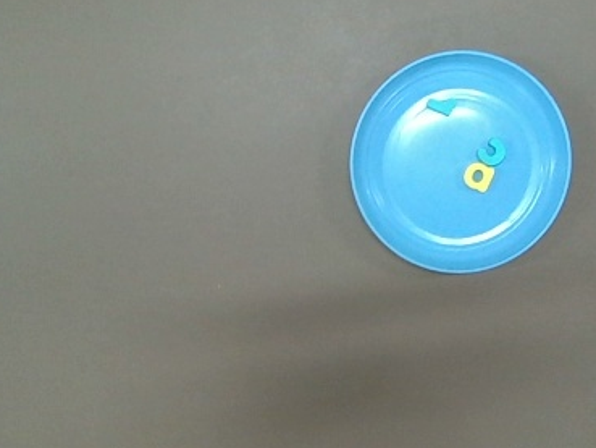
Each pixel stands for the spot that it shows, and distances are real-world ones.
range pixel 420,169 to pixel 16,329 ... 0.42 m
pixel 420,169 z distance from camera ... 0.57 m
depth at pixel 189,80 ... 0.59 m
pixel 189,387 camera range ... 0.62 m
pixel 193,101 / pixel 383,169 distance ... 0.19 m
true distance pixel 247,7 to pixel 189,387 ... 0.36 m
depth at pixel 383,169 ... 0.57 m
